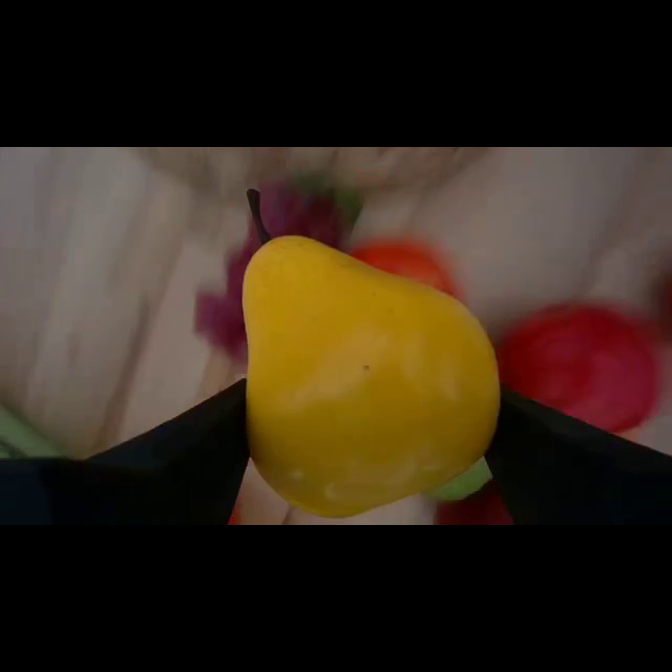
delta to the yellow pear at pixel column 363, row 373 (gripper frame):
left 0.4 centimeters, up 2.3 centimeters, back 2.9 centimeters
